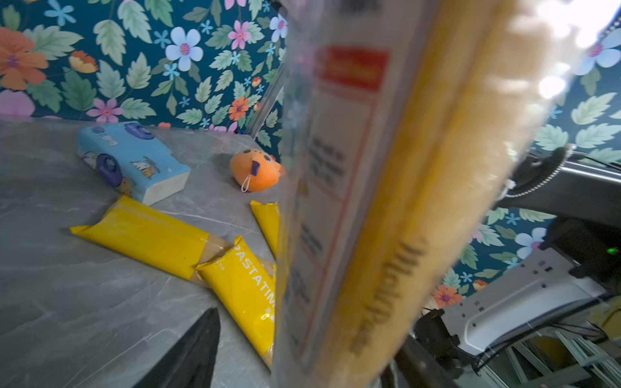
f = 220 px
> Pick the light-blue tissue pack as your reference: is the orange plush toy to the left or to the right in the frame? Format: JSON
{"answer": "right"}
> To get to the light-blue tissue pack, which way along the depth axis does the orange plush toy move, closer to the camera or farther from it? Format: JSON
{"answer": "closer"}
